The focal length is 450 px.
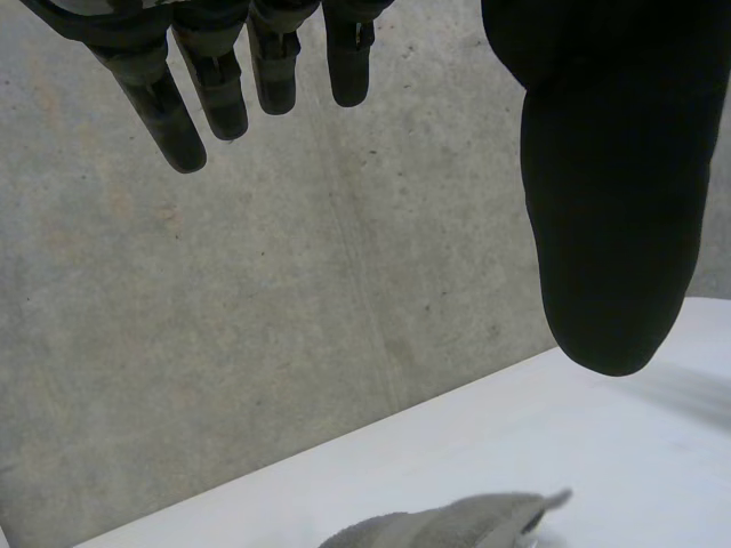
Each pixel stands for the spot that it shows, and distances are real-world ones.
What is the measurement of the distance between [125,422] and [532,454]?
55.4 centimetres

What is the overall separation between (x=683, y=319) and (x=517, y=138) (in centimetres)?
45.2

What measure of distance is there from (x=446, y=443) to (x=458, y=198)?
1.310ft

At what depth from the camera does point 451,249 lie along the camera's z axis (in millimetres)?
771

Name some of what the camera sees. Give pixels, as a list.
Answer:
- towel [446, 529]

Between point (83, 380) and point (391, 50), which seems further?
point (391, 50)

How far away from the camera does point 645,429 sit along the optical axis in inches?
20.57

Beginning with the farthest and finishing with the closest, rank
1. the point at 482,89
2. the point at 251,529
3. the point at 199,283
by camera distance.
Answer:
1. the point at 482,89
2. the point at 199,283
3. the point at 251,529

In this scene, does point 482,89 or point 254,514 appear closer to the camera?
point 254,514

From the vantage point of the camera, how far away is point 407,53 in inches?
28.58

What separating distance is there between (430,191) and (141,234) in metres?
0.450

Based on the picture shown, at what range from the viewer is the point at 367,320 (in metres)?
0.734

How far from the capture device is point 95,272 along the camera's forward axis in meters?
0.614

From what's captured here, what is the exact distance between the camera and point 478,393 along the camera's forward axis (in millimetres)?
743

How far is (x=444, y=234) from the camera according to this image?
30.15 inches

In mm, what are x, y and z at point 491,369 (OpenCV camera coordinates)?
(225, 165, 806)

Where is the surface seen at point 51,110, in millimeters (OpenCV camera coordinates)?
(-416, -222, 587)

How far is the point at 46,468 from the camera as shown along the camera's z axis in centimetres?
61.0
